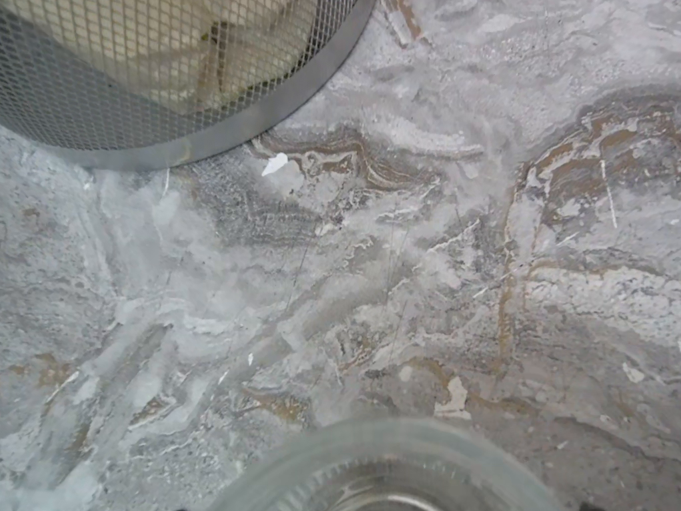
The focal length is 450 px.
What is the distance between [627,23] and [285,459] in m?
0.22

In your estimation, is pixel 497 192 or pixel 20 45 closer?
pixel 20 45

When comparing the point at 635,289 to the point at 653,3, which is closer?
the point at 635,289

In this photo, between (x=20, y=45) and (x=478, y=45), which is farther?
(x=478, y=45)

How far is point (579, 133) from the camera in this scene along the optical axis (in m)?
0.17

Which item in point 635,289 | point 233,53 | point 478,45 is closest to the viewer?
point 635,289

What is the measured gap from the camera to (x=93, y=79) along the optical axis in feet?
0.53

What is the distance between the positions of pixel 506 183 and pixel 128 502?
17.9cm

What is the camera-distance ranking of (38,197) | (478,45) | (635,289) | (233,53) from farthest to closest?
(38,197), (478,45), (233,53), (635,289)

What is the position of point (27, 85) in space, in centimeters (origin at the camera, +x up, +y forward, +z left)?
(5.2, 16.5, 10.2)

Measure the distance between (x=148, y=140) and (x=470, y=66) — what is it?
0.455ft

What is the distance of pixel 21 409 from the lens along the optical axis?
0.619 feet

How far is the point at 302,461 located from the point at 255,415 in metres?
0.03

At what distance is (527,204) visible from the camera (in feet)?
0.55

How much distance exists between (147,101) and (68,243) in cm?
7.7

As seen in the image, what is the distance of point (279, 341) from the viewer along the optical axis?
17.3cm

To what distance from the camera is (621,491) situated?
0.419 feet

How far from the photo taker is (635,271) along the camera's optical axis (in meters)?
0.15

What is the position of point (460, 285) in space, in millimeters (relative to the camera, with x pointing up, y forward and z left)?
(-11, 164, -46)

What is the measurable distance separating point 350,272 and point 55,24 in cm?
11.4

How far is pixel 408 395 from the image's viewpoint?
0.507ft

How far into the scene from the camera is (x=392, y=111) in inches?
7.81

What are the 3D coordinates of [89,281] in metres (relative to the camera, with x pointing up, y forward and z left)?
(-0.011, 0.203, 0.104)
